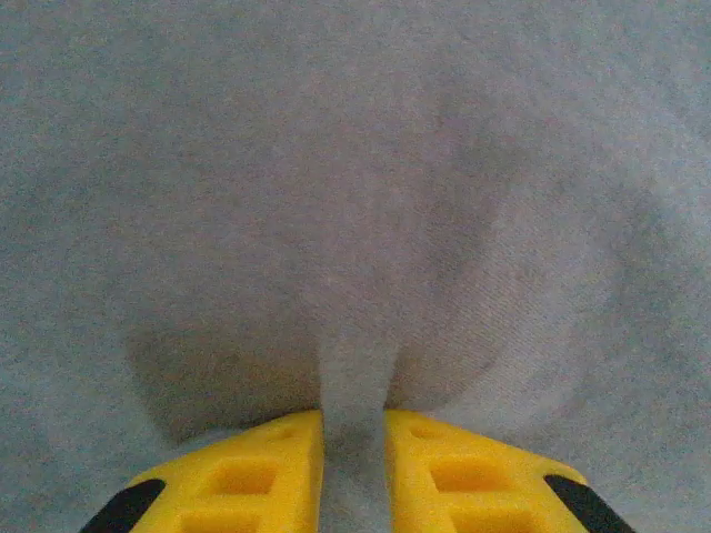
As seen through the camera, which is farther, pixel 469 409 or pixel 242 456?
pixel 469 409

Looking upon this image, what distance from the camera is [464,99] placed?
88 millimetres

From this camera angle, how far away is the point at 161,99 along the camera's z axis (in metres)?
0.07

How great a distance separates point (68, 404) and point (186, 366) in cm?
2.1

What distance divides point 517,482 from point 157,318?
0.07 metres

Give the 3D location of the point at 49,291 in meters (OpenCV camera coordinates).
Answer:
(-0.051, 0.004, 0.074)

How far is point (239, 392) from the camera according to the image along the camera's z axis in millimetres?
86

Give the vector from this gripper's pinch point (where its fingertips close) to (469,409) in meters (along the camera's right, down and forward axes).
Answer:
(0.026, -0.004, 0.003)

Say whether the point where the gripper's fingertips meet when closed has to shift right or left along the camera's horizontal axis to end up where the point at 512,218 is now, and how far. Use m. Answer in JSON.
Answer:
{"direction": "right", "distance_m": 0.034}

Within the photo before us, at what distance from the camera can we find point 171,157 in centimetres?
7.6

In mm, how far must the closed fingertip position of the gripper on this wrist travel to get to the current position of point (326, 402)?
9

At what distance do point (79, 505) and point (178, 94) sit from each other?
7.8cm

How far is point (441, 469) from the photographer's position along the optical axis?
0.230 ft

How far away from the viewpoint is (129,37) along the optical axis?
70mm

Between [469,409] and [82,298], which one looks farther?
[469,409]

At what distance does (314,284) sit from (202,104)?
0.126 ft

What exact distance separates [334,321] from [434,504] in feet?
0.13

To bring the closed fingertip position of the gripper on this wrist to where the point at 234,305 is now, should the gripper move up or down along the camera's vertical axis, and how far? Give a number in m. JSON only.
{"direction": "up", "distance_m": 0.028}

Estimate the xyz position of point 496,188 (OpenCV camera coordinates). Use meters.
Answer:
(0.031, -0.017, 0.091)

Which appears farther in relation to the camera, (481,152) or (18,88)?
(481,152)

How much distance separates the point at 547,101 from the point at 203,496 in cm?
9.7

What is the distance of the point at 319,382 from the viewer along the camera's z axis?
0.09m

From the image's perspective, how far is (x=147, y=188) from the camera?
0.07 metres

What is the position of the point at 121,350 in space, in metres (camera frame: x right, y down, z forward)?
(-0.041, 0.015, 0.079)

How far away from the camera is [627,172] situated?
95mm
